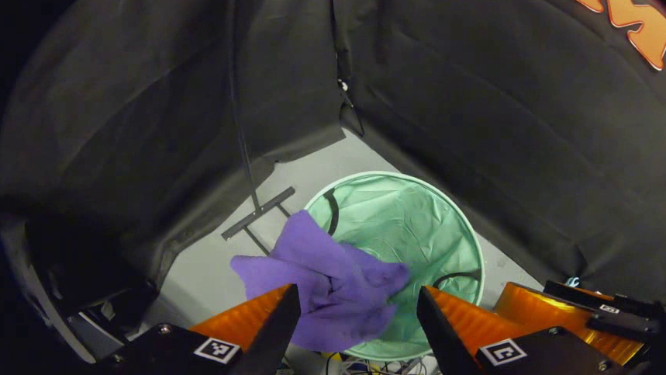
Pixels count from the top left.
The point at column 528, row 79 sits 0.432 m from the camera.
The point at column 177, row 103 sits 0.494 m from the camera.
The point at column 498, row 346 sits 0.063 m from the camera.
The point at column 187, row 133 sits 0.576 m from the camera.
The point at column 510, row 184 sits 0.680 m from the camera.
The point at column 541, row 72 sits 0.391 m from the camera.
